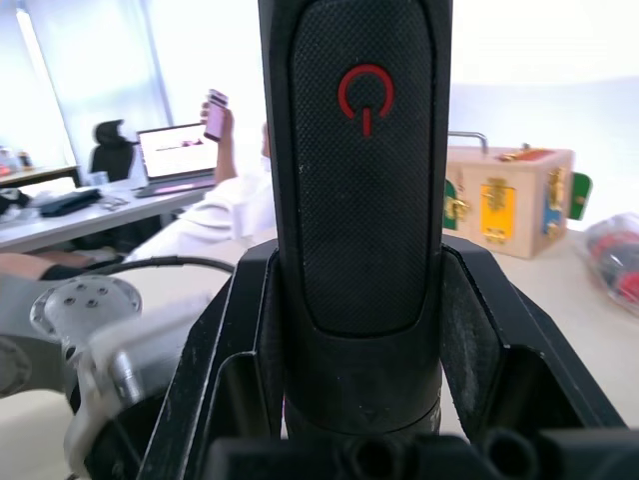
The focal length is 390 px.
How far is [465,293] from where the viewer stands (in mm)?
70

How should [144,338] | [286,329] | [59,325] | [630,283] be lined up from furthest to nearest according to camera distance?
[630,283]
[59,325]
[144,338]
[286,329]

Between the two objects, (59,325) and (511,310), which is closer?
(511,310)

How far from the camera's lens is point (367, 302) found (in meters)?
0.08

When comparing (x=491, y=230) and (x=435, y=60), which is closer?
(x=435, y=60)

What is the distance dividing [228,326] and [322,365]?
0.03 m

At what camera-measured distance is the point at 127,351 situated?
144 millimetres

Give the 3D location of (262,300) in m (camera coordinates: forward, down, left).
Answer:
(0.068, 0.011, 0.010)

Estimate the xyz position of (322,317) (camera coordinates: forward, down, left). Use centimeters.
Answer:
(7.8, 1.6, -0.1)

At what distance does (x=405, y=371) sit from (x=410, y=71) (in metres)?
0.06

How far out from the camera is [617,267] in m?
0.38

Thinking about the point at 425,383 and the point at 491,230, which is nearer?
the point at 425,383

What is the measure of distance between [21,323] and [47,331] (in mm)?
16

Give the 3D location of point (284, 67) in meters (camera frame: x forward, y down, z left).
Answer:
(0.063, -0.027, 0.006)

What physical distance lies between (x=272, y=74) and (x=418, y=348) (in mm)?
60

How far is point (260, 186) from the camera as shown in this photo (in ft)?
3.35

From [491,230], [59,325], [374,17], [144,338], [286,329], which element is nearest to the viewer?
[374,17]

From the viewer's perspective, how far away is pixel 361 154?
0.217 ft

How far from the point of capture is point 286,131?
6.6cm

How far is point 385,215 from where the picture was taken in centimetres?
7.0

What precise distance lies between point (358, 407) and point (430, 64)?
0.07 meters

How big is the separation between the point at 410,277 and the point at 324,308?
0.058 ft

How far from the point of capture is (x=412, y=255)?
74mm
